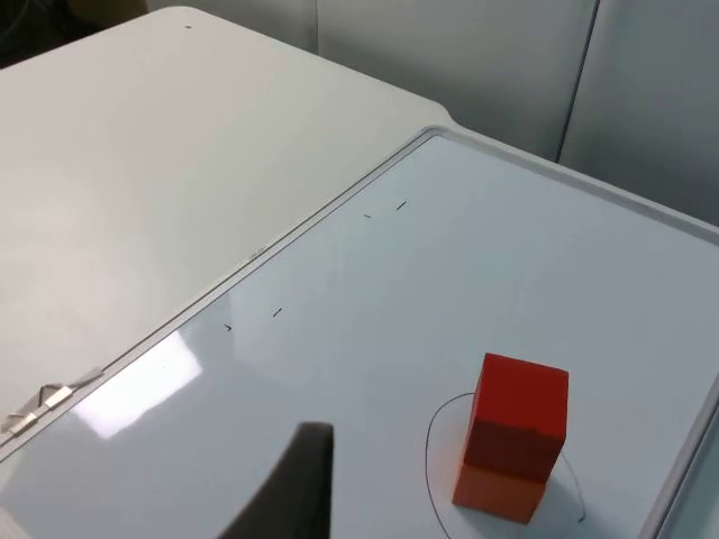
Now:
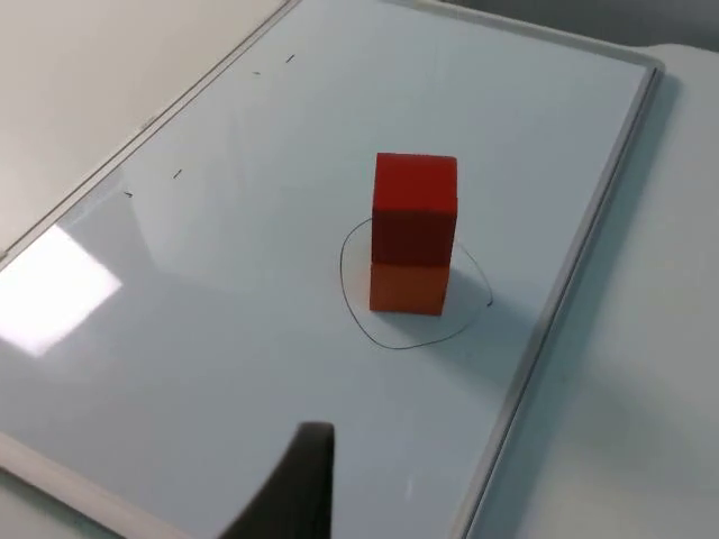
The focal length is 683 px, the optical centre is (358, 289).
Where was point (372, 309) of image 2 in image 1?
[455, 503]
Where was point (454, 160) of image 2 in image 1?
[566, 373]
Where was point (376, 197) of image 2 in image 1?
[481, 404]
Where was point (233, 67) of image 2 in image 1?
[344, 207]
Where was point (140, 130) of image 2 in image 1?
[248, 260]
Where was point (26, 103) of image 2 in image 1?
[146, 215]
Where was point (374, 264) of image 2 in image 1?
[465, 465]
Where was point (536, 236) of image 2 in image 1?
[638, 446]
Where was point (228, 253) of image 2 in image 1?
[314, 408]
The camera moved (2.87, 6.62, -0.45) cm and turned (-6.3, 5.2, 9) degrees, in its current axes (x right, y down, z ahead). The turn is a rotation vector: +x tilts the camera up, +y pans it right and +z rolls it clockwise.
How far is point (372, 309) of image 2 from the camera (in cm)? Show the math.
Same point in image 1: (455, 503)
Lens distortion: small
With the camera's turn undone = (455, 503) rotated by (6.3, -5.2, -9) degrees = (416, 409)
Disparity in y = 409 - 309 = 100 px
Pixels from centre = 409 - 289 = 120 px
Depth = (focal length * move down - pixels from centre * move ahead) / disparity = (683 * 6.62 - 120 * (-0.45)) / 100 = (4521.46 - (-54)) / 100 = 4575.46 / 100 = 45.8 cm
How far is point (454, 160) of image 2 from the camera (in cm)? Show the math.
Same point in image 1: (566, 373)
Lens distortion: small
With the camera's turn undone = (566, 373) rotated by (6.3, -5.2, -9) degrees = (504, 269)
Disparity in y = 269 - 160 = 109 px
Pixels from centre = 269 - 289 = -20 px
Depth = (focal length * move down - pixels from centre * move ahead) / disparity = (683 * 6.62 - (-20) * (-0.45)) / 109 = (4521.46 - 9) / 109 = 4512.46 / 109 = 41.4 cm
